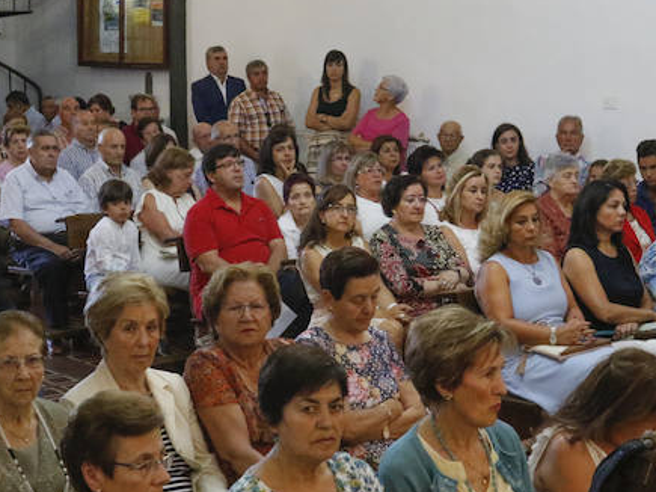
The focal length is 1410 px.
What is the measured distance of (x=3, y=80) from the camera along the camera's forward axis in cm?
1399

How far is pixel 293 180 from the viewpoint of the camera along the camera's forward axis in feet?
24.1

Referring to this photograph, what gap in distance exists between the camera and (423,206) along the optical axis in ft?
20.1

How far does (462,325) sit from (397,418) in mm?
1006

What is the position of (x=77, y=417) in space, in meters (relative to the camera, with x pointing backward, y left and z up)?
(-2.57, 0.46, -0.31)

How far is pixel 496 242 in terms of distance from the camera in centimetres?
530

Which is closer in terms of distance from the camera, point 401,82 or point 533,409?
point 533,409

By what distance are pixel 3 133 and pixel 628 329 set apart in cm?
644

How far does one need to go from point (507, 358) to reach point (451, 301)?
518 millimetres

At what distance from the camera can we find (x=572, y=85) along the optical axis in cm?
955

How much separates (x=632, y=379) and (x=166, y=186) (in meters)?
4.66

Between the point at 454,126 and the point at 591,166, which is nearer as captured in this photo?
the point at 591,166

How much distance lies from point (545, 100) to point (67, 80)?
225 inches

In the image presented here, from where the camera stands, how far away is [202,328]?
6.15 meters

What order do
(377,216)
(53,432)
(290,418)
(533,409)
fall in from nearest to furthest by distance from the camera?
(290,418) < (53,432) < (533,409) < (377,216)

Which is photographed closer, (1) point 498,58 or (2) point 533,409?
(2) point 533,409

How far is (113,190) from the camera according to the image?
697 cm

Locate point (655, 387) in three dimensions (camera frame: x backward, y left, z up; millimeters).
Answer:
(-3093, -719, -310)

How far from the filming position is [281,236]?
6.99 metres

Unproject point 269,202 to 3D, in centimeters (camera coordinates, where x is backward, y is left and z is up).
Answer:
(-806, 34, 24)

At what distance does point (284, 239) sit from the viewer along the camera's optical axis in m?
7.01

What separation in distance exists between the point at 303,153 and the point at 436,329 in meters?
8.35

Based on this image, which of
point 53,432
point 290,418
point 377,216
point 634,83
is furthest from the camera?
point 634,83
